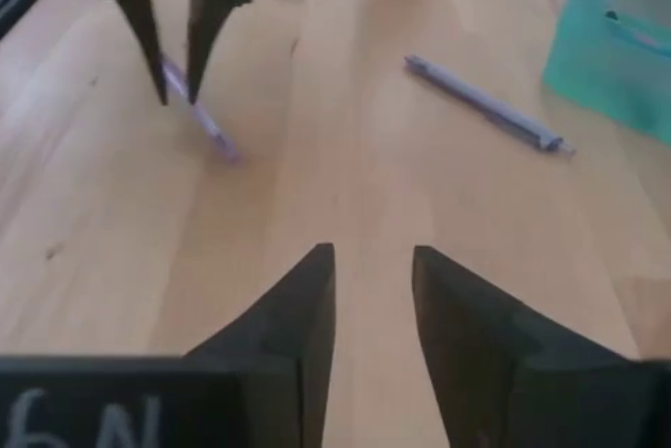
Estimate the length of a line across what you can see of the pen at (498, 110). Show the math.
Real span: about 13.9 cm
Edge pixels: (409, 55), (566, 152)
Span in the image = sqrt((566 - 409)^2 + (152 - 55)^2) = 185 px
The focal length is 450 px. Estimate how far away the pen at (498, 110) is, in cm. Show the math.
Distance from the camera = focal length * real span / span in the image = 450 * 13.9 / 185 = 33.8 cm
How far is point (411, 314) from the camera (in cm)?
22.4
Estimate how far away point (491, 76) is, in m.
0.359
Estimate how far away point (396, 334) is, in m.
0.217
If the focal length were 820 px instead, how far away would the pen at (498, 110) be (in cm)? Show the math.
Distance from the camera = focal length * real span / span in the image = 820 * 13.9 / 185 = 61.6 cm
